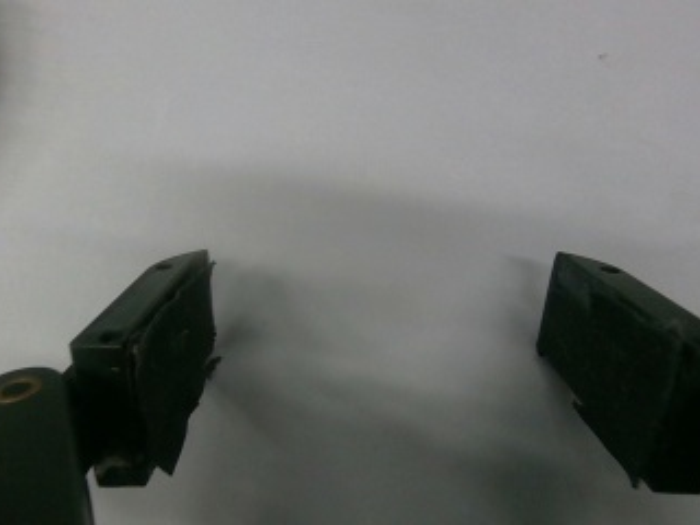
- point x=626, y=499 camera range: 10 cm
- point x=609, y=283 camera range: 8 cm
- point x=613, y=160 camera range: 13 cm
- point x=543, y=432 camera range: 10 cm
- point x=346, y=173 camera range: 13 cm
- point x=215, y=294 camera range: 11 cm
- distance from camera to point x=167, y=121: 14 cm
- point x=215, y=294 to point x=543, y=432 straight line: 8 cm
